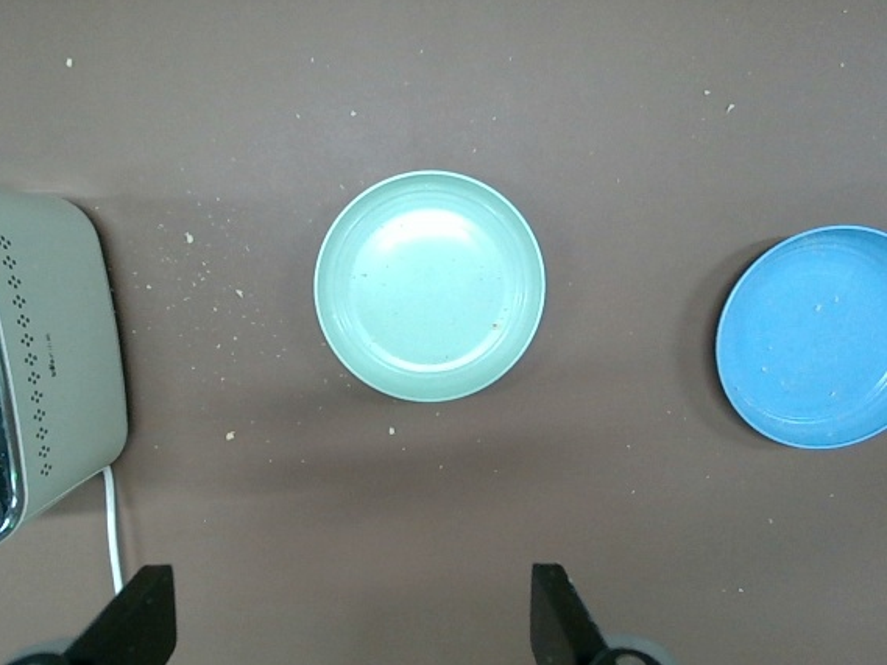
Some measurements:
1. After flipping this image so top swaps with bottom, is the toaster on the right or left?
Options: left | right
left
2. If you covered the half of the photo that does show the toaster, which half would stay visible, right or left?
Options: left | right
right
